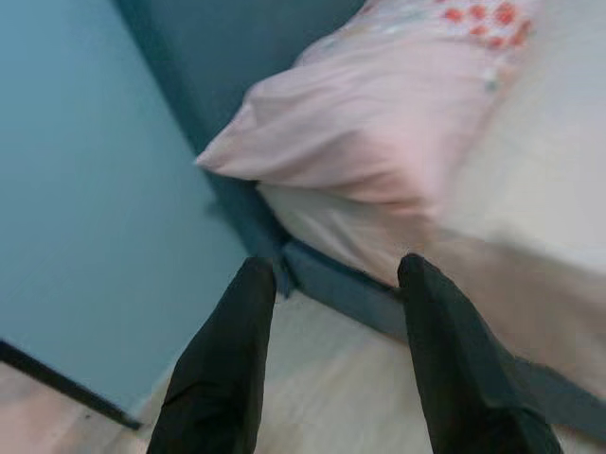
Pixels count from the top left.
distance from camera to the spot at <132, 394>?
Options: 83.7 cm | 45.6 cm | 153.4 cm
-> 83.7 cm
Quick one: depth of the spot at <468, 246>?
Options: 106.4 cm | 49.3 cm | 22.8 cm | 10.6 cm
-> 49.3 cm
Please estimate how far the spot at <343, 311> lies from the spot at <468, 246>.
Options: 43.7 cm | 24.7 cm
-> 43.7 cm
depth from camera for the spot at <115, 25>
Options: 85.0 cm | 56.1 cm
-> 56.1 cm
The spot at <525, 286> or the spot at <297, 286>: which one is nearer the camera?
Options: the spot at <525, 286> | the spot at <297, 286>
-> the spot at <525, 286>
What depth does the camera see the spot at <341, 376> at?
Options: 87.2 cm | 57.2 cm
-> 87.2 cm
Range to the spot at <343, 311>?
Options: 560.4 cm | 162.7 cm | 87.7 cm | 302.0 cm
-> 87.7 cm
how far apart the spot at <132, 394> and the spot at <341, 376>
Options: 45.9 cm | 4.4 cm | 9.6 cm | 21.0 cm
-> 45.9 cm
